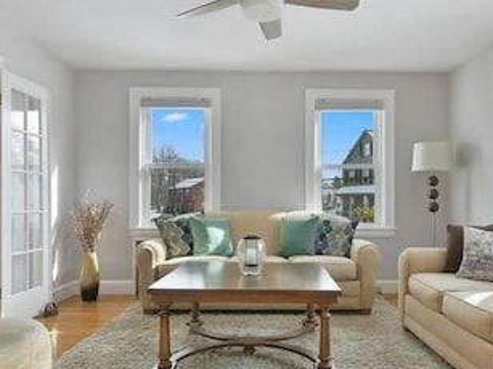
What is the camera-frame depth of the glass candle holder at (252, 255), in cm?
281.1
